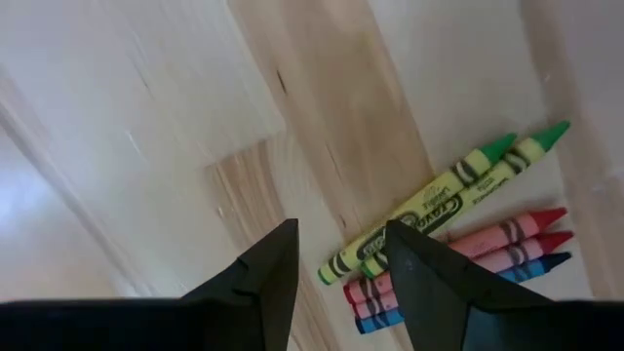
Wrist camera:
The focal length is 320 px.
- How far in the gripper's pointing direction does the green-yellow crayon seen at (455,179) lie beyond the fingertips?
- 0.5 inches forward.
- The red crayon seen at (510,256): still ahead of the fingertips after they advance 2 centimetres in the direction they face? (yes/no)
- No.
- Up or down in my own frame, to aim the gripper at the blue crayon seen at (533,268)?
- You'd move down.
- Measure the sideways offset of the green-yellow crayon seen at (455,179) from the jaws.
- I'd say 1.7 inches to the right.
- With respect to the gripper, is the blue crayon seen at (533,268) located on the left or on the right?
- For the blue crayon seen at (533,268), it's right.
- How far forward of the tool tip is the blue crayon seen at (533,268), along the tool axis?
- Estimated 0.3 inches.
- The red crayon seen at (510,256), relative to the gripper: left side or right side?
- I'm going with right.
